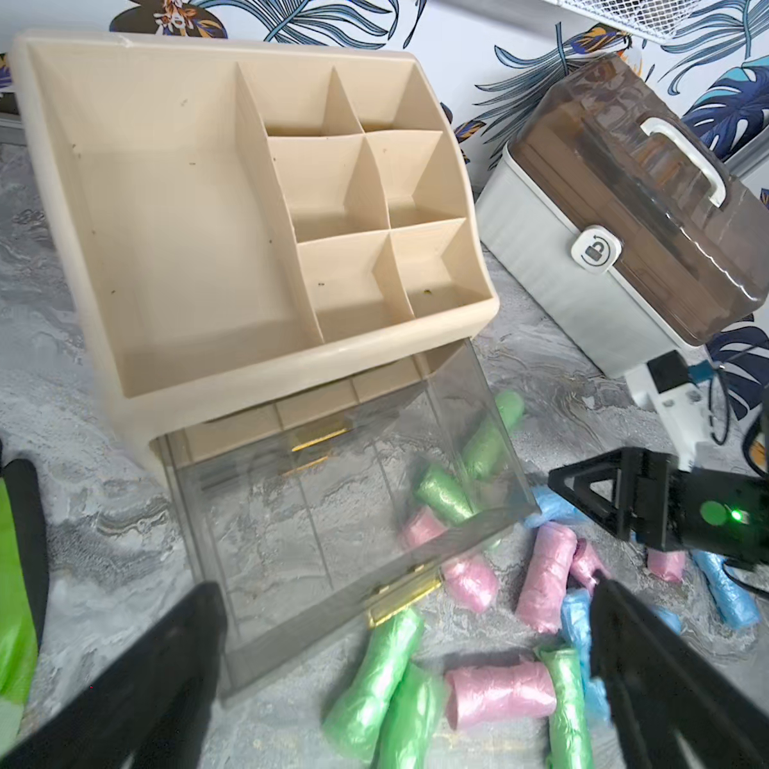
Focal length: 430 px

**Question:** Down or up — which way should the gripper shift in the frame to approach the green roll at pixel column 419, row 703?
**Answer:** down

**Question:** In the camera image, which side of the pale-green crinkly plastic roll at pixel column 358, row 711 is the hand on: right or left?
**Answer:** right

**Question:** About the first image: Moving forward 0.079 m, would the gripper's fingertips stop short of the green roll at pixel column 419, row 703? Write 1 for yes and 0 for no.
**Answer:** 1

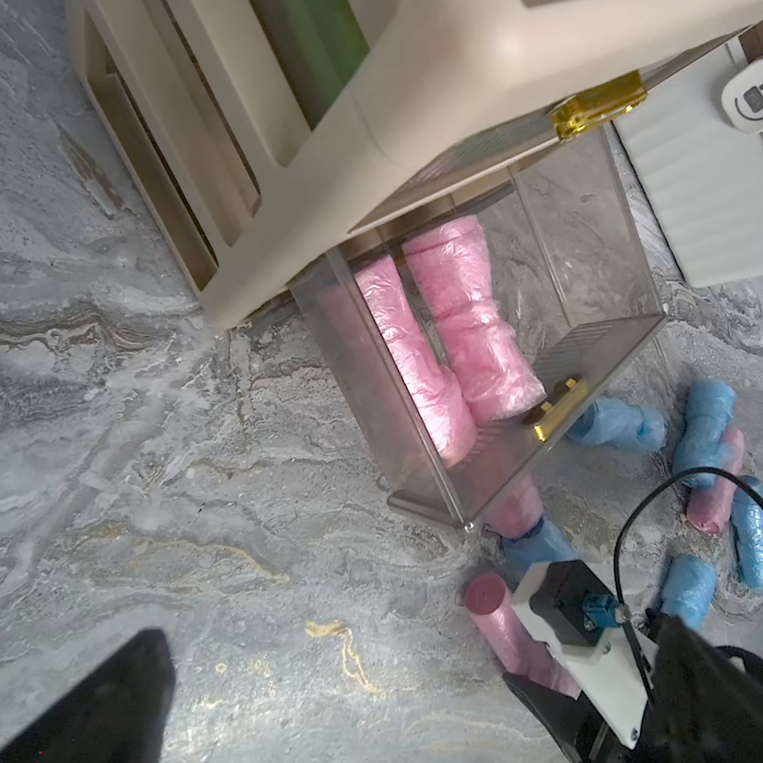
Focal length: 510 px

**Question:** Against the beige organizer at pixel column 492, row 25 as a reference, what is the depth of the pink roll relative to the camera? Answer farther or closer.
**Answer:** farther

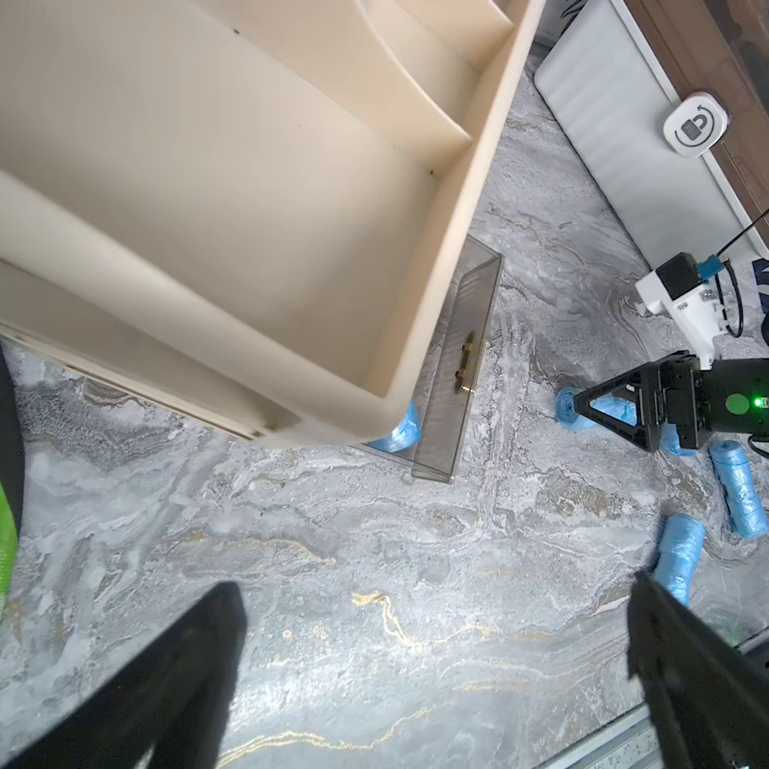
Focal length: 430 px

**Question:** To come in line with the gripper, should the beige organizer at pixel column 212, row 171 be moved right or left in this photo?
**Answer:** right

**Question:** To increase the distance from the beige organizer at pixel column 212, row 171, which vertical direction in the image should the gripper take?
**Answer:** down

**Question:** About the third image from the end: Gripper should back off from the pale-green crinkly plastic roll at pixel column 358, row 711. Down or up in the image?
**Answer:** up

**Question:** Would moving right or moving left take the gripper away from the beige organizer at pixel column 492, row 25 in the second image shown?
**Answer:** left

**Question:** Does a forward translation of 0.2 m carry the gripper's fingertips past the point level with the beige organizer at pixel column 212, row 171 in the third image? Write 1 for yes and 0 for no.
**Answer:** 1

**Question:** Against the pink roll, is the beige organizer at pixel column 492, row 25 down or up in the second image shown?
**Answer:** up

